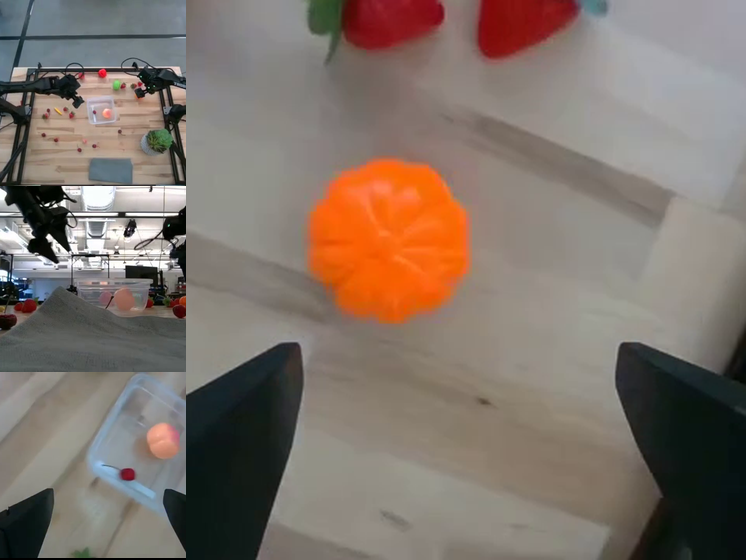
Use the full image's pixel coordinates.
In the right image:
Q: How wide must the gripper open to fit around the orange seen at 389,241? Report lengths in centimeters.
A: roughly 4.8 cm
